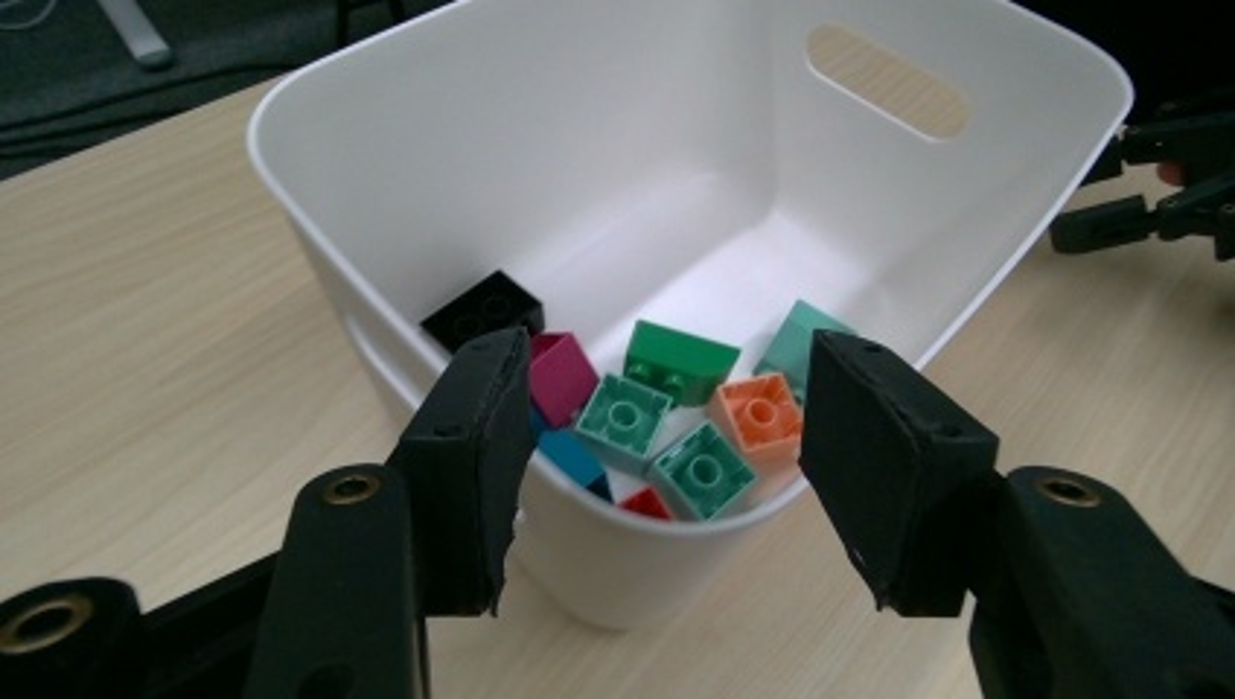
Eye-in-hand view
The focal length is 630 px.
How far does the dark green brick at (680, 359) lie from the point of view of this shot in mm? Relative to the camera, the dark green brick at (680, 359) sits at a depth of 270 mm.
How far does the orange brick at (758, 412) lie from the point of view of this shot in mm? Relative to the camera, the orange brick at (758, 412) sits at a depth of 266 mm.
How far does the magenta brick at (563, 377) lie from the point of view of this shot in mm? Relative to the camera, the magenta brick at (563, 377) sits at a depth of 271 mm.
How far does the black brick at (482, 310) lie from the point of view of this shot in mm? Relative to the camera, the black brick at (482, 310) sits at a depth of 290 mm.
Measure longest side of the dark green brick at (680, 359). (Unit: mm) Physically, the dark green brick at (680, 359) is about 41 mm in length.
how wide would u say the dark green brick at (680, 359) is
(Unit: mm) The real-world width of the dark green brick at (680, 359) is close to 28 mm.
